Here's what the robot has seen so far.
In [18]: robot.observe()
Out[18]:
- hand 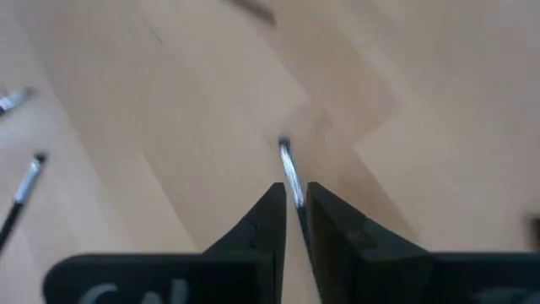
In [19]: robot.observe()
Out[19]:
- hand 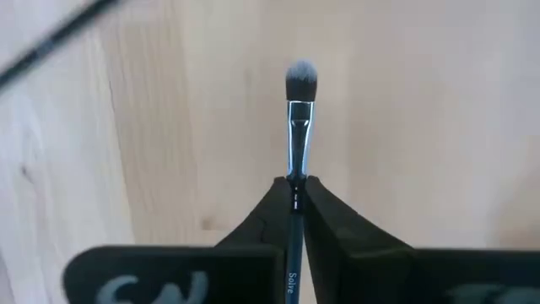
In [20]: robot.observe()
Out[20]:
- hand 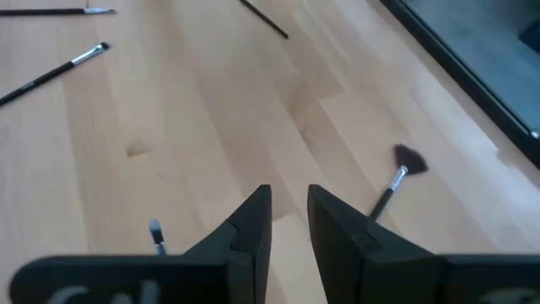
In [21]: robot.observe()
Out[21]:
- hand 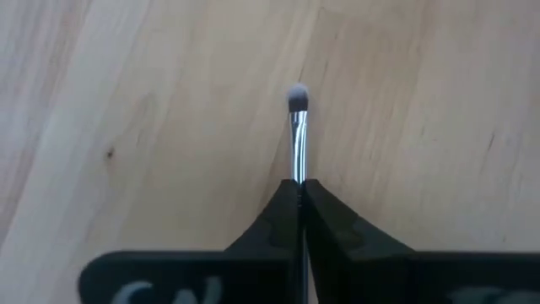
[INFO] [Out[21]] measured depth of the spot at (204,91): 0.076m
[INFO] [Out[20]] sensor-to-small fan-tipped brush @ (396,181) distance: 0.310m
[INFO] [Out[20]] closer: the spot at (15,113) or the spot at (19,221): the spot at (19,221)
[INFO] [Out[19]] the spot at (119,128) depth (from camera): 0.163m
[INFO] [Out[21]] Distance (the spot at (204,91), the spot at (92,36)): 0.035m
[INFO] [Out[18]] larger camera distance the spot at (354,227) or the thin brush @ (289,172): the thin brush @ (289,172)
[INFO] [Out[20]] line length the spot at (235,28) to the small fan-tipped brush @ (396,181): 0.300m
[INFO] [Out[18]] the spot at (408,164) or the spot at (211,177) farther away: the spot at (211,177)
